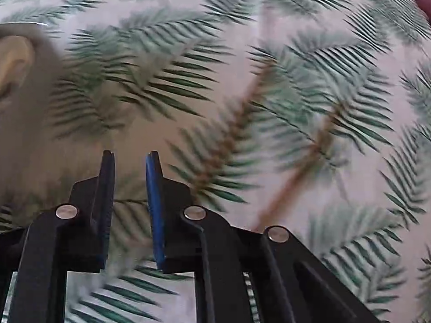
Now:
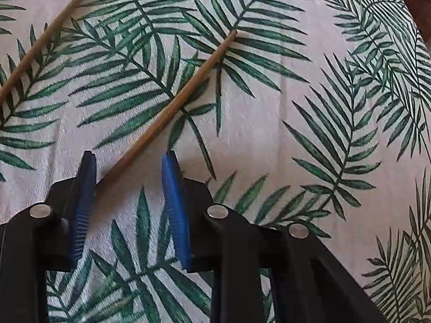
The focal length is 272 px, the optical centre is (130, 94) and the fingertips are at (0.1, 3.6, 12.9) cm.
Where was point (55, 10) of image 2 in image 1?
[241, 86]
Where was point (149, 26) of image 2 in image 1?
[308, 106]
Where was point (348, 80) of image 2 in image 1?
[414, 142]
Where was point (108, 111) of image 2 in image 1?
[292, 164]
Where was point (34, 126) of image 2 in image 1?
[244, 173]
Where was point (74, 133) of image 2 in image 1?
[275, 179]
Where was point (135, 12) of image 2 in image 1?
[297, 95]
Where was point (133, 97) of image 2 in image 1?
[304, 155]
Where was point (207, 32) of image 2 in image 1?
[338, 111]
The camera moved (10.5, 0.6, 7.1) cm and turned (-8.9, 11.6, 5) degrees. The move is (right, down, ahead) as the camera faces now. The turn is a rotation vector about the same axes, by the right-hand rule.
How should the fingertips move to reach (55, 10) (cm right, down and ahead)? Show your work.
Match in image 1: (241, 86)
Lens distortion: too large to triangulate
Depth by eye ≈ 17.9 cm
Right of the camera ≈ -5.2 cm
Down from the camera ≈ -5.9 cm
Offset = (right, down, depth) − fingertips = (-5.2, -5.9, 17.9) − (0.1, 3.6, 12.9) = (-5.3, -9.5, 5.0) cm
If I closed now, would that point be between the fingertips? no
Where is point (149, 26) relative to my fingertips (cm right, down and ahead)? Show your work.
Match in image 1: (308, 106)
Lens distortion: too large to triangulate
Depth by eye ≈ 16.8 cm
Right of the camera = (x − centre x) × depth ÷ focal length = (149 − 130) × 16.8 ÷ 272 = 1.2 cm
Down from the camera = (y − centre y) × depth ÷ focal length = (26 − 94) × 16.8 ÷ 272 = -4.2 cm
Offset = (right, down, depth) − fingertips = (1.2, -4.2, 16.8) − (0.1, 3.6, 12.9) = (1.1, -7.8, 3.9) cm
If I closed now, would that point be between the fingertips? no
